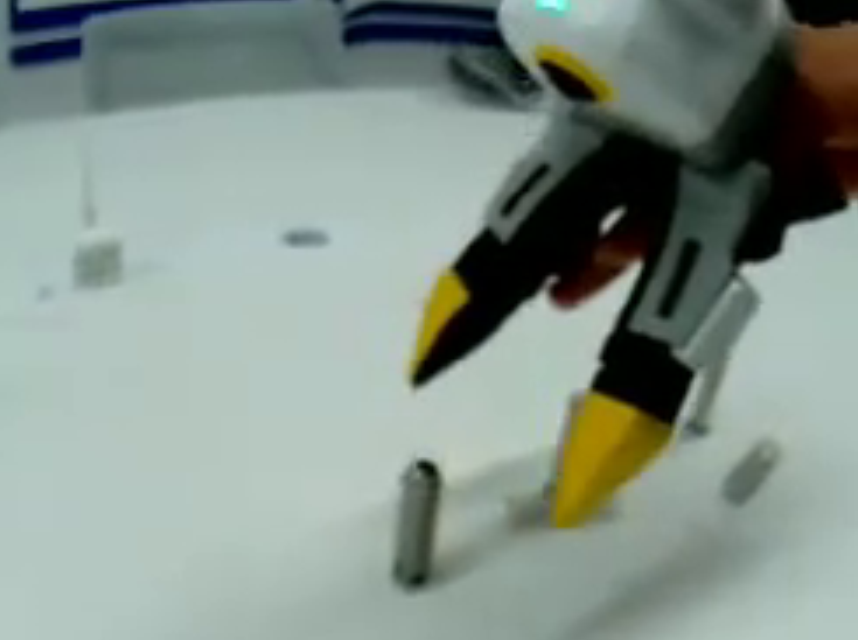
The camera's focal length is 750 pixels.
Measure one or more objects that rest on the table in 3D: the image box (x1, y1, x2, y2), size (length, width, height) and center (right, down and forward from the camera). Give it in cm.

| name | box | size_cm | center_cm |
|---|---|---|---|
| silver metal cylinder | [392, 458, 441, 588] | [1.4, 0.8, 5.5] | [-0.5, 8.2, 27.3] |

